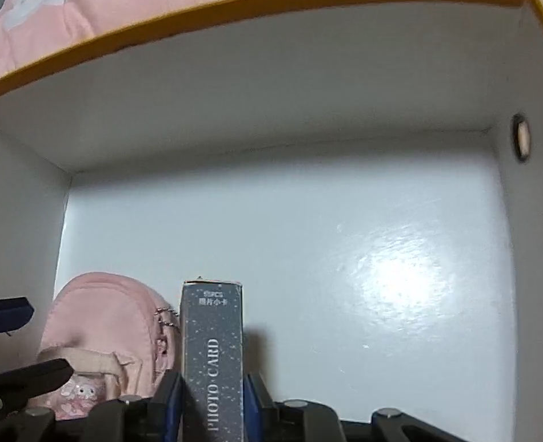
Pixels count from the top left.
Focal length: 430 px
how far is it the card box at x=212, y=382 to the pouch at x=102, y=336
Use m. 0.10 meters
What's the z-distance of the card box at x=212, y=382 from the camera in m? 0.13 meters
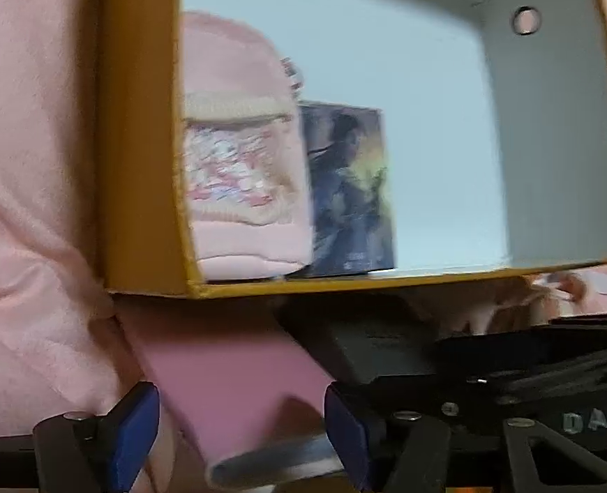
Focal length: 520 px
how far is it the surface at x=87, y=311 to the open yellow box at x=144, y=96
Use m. 0.09 meters
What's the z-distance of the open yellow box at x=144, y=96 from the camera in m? 0.15 meters
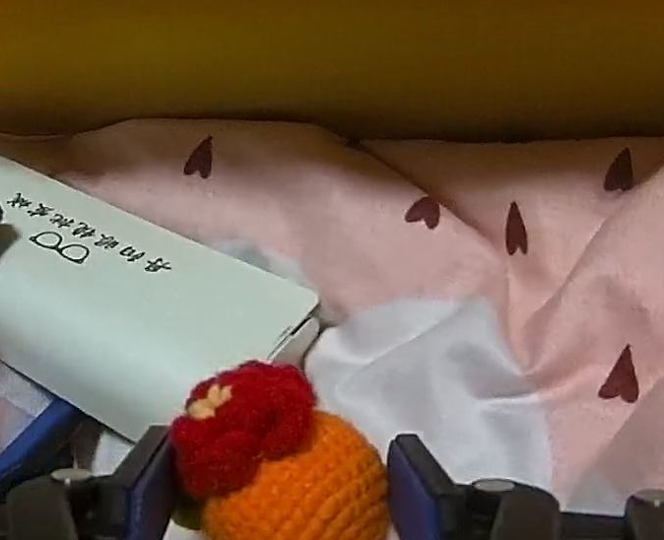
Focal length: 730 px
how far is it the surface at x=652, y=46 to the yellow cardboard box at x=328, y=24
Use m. 0.08 meters
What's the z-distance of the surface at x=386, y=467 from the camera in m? 0.14 meters
